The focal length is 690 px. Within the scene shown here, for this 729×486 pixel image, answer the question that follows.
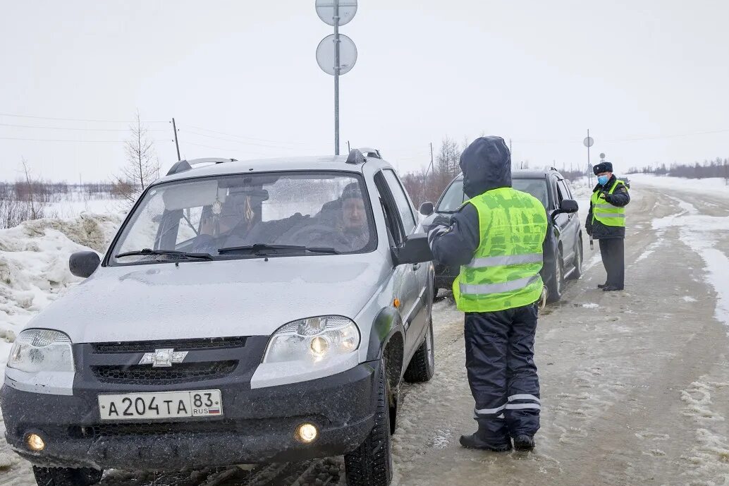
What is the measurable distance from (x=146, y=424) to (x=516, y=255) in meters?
2.17

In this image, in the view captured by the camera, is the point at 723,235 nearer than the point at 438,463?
No

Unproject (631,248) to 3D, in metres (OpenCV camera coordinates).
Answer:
(5.38, 0.11, 13.73)

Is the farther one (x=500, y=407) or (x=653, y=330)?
(x=653, y=330)

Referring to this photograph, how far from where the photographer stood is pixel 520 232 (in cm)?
399

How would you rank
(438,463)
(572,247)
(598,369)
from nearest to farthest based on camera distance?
(438,463) < (598,369) < (572,247)

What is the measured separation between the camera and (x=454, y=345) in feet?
22.2

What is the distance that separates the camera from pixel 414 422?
15.1 feet

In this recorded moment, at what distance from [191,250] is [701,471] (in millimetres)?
3089

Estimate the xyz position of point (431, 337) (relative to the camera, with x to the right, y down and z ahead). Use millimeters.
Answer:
(553, 774, 5648)

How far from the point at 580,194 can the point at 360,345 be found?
34.4 m

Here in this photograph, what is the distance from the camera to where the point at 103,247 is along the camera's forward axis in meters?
12.8

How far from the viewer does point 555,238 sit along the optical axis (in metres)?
8.42

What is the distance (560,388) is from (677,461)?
4.89 ft

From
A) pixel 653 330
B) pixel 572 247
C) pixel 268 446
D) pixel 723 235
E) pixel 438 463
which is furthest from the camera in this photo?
pixel 723 235

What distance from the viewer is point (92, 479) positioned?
12.3ft

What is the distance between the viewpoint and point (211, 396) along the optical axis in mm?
2986

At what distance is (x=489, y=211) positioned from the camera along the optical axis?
3.95m

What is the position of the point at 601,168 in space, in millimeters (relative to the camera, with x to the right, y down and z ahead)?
(3307, -1035, 9543)

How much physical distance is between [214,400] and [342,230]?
148 centimetres

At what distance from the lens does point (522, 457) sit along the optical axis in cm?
395

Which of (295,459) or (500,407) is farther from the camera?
(500,407)

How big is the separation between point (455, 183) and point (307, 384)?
7195mm
